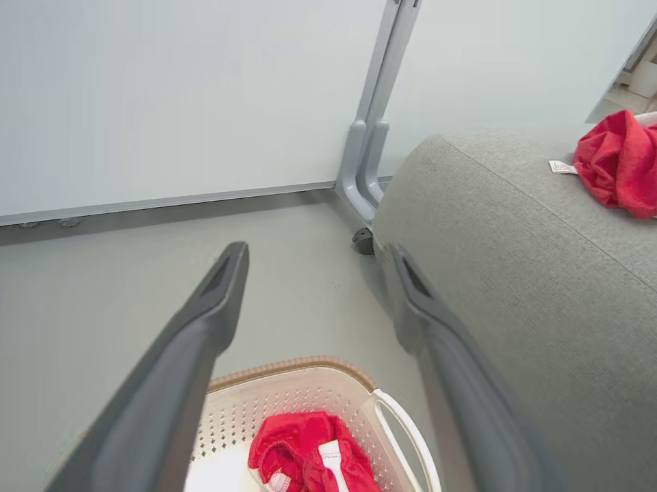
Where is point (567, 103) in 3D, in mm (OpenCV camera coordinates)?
(769, -460, 1086)

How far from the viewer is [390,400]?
35.3 centimetres

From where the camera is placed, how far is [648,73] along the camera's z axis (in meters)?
3.081

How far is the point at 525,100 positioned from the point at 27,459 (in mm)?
1299

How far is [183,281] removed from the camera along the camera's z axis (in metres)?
0.594

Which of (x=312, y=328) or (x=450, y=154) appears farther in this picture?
(x=312, y=328)

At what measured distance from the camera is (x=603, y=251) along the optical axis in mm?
357

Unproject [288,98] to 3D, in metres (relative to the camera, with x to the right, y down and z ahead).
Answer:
(-0.076, -0.282, 0.622)

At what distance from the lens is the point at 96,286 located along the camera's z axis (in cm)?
54.3

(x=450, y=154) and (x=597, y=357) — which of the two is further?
(x=450, y=154)

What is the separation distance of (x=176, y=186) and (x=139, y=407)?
650mm

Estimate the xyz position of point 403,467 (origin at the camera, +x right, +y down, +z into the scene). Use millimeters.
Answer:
(74, 219, 337)

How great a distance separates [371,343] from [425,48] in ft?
2.000

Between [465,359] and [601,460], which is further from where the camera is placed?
[601,460]

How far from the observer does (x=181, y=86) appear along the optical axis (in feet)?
1.696

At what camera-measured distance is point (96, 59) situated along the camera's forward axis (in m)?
0.435

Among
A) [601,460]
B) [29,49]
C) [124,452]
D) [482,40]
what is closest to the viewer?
[124,452]

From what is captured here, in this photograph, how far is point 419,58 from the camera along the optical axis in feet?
2.316

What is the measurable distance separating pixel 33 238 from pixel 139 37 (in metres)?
0.428

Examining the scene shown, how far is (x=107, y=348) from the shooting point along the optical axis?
18.71 inches

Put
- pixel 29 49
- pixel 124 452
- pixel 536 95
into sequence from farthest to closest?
pixel 536 95
pixel 29 49
pixel 124 452

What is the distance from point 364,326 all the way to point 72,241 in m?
0.573

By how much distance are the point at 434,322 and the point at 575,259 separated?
14.74 inches
